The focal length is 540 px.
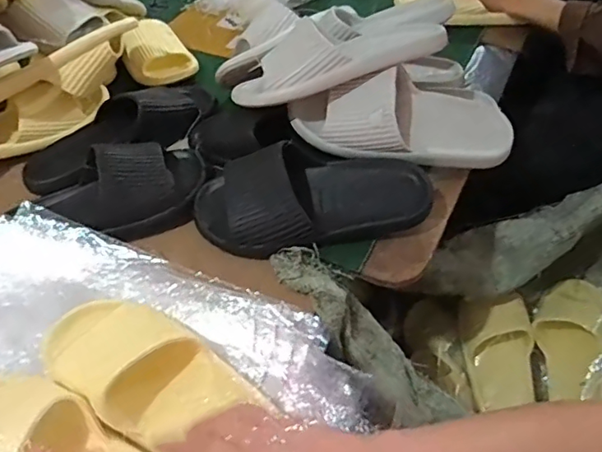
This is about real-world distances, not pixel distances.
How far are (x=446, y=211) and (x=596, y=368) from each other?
1.079ft

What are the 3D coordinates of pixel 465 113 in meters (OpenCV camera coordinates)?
(0.209, -0.143, 0.673)

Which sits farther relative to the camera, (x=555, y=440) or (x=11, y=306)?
(x=11, y=306)

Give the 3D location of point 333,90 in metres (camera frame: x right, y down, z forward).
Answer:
(0.041, -0.169, 0.667)

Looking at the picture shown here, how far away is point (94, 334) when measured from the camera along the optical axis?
51.4 centimetres

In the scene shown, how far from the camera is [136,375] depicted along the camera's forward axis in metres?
0.479

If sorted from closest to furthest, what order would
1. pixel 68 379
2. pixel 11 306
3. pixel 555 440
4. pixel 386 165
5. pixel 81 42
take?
pixel 555 440, pixel 68 379, pixel 11 306, pixel 386 165, pixel 81 42

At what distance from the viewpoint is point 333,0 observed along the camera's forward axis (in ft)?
3.383

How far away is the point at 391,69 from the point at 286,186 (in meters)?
0.197

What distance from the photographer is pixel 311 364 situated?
1.699 feet

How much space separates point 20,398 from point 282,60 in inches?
18.19

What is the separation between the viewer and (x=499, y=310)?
33.85 inches

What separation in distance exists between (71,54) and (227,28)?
0.347 metres

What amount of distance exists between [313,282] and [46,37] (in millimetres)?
554

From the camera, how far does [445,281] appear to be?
0.766 metres

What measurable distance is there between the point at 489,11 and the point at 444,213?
1.500 feet

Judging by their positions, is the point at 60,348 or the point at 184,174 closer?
the point at 60,348

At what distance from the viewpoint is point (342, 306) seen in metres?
0.593

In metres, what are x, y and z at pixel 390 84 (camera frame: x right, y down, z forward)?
(0.108, -0.171, 0.642)

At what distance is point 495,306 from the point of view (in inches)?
34.05

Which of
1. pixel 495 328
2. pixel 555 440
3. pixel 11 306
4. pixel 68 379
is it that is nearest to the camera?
pixel 555 440

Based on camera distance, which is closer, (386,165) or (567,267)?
(386,165)

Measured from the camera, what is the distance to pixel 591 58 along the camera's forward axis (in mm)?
799
